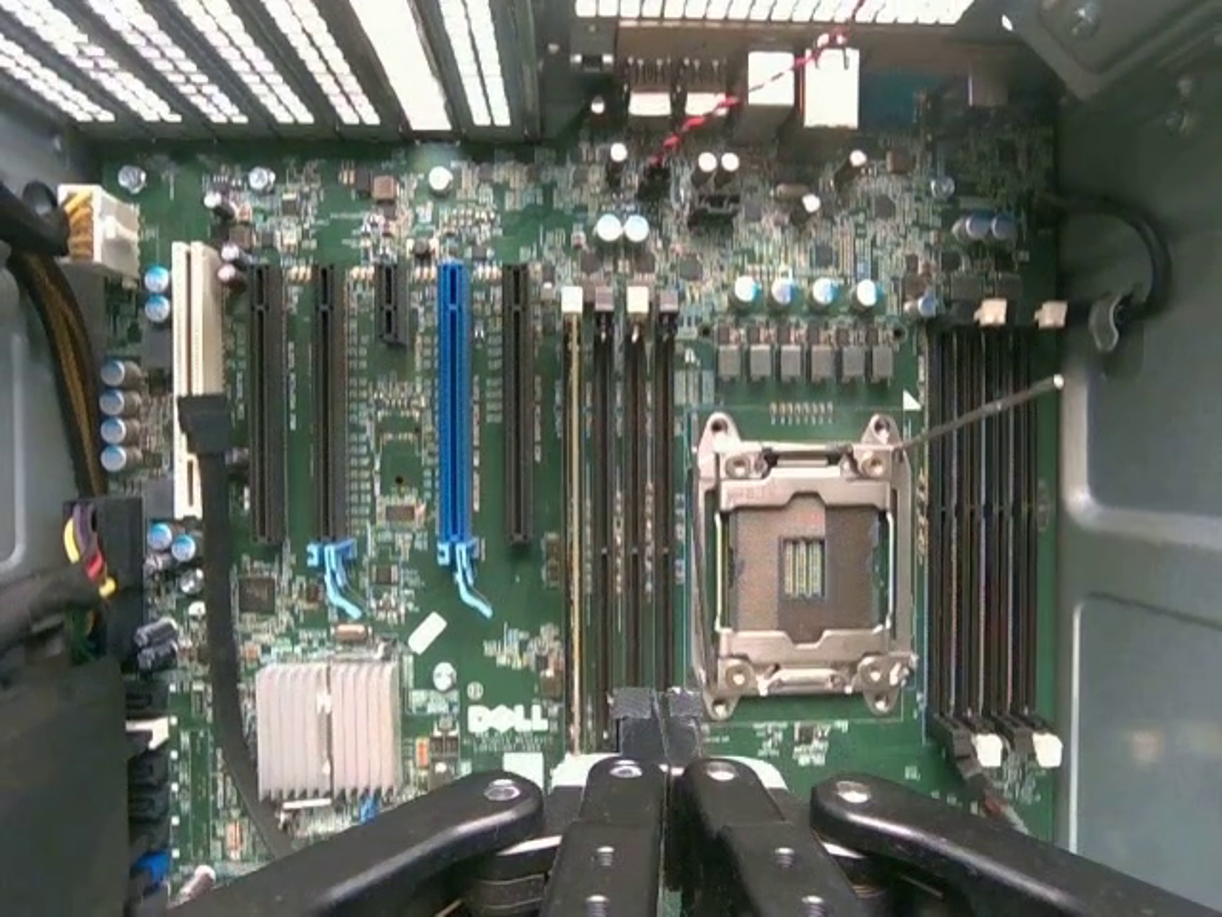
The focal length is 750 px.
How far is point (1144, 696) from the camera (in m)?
0.225
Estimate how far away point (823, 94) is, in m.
0.225
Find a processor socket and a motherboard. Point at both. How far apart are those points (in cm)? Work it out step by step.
Processor socket: at (799, 593), depth: about 25.3 cm
Motherboard: at (579, 402), depth: about 25.0 cm
Gap across the image: about 9.8 cm
Depth gap = 25.3 - 25.0 = 0.3 cm
Distance = sqrt(gap across the image^2 + depth gap^2) = sqrt(9.8^2 + 0.3^2) = 9.8 cm
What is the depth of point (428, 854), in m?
0.085
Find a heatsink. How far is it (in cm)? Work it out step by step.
Location: (325, 715)
Edge pixels: (258, 731), (400, 728)
Apparent size = sqrt((400 - 258)^2 + (731 - 728)^2) = 142 px
True size: about 4.5 cm
Depth = focal length * true size / apparent size = 750 * 4.5 / 142 = 23.8 cm
